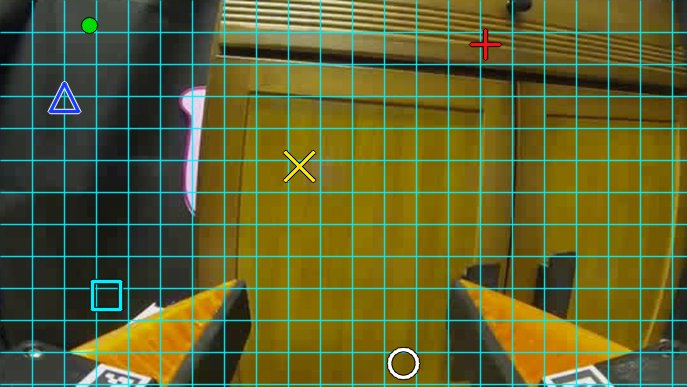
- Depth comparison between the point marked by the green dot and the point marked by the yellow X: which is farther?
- It would be the point marked by the green dot.
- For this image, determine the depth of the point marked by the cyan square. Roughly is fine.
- Depth: 609 millimetres.
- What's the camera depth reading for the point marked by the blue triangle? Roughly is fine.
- 497 millimetres, roughly.
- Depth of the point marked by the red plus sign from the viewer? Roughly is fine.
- Looks like 338 millimetres.
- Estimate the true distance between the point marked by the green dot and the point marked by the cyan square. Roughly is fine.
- I'd say 510 millimetres.
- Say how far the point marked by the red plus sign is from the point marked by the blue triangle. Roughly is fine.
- I get 580 millimetres.
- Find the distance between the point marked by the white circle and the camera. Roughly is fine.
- I'd say 359 millimetres.
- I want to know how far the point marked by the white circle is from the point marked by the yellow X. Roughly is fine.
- About 232 millimetres, straight-line.
